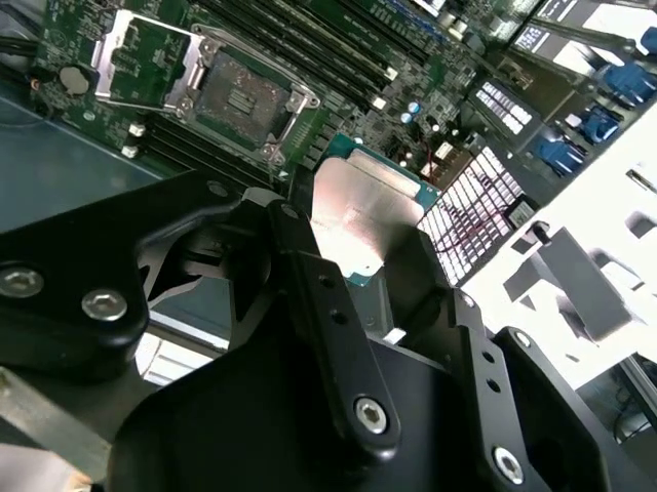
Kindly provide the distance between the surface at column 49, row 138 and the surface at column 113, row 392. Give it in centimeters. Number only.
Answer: 31.6
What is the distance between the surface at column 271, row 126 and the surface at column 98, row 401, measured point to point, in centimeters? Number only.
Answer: 28.3
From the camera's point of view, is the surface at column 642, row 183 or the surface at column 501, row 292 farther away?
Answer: surface at column 501, row 292
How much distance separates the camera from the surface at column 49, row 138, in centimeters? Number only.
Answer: 30.4
